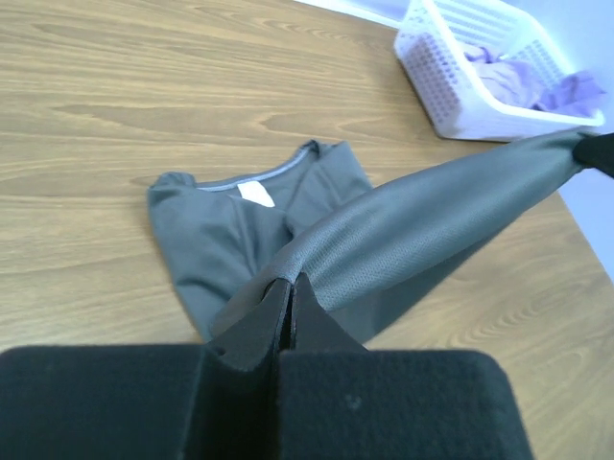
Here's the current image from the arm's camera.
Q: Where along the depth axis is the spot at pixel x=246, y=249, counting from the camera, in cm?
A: It's 32.7 cm away.
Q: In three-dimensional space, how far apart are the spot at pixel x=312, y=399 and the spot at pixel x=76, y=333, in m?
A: My estimate is 0.271 m.
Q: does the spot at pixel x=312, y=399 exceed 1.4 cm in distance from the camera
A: yep
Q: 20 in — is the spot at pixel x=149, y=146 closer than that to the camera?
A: yep
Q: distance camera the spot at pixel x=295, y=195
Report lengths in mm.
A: That's 383 mm.
